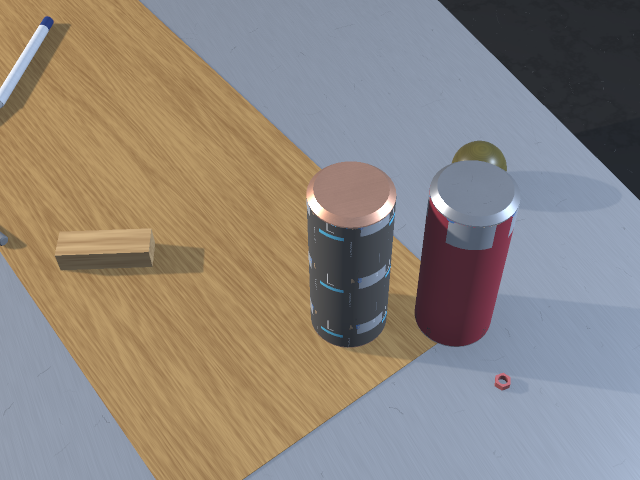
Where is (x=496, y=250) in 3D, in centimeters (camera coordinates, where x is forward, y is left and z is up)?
(51.4, -10.5, -0.6)

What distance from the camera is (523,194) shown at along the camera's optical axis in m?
0.685

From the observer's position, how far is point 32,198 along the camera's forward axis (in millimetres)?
688

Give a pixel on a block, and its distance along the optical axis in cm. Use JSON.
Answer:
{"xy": [105, 249], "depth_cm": 63.0}

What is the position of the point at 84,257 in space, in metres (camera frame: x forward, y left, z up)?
(0.630, 0.172, -0.013)

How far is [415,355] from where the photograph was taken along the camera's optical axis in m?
0.590

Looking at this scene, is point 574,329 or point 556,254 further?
point 556,254

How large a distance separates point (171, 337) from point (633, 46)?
1.846m

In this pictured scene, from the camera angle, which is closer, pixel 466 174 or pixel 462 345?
pixel 466 174

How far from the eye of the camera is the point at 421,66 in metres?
0.788

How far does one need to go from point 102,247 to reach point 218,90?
20.6cm

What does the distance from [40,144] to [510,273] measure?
400 mm

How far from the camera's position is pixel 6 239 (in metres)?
0.655

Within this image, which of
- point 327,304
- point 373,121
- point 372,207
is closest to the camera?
point 372,207

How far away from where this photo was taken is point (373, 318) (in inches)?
22.50

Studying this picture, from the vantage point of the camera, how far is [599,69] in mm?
2078

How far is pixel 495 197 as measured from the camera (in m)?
0.501

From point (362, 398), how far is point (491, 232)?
0.149 meters
